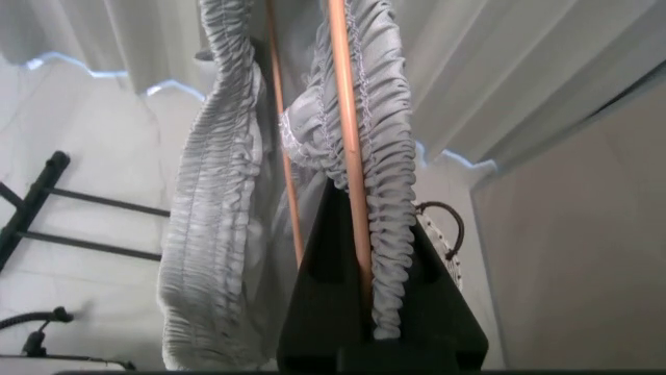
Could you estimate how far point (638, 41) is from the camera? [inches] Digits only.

39.0

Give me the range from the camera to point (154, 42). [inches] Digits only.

44.3

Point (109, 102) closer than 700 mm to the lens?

no

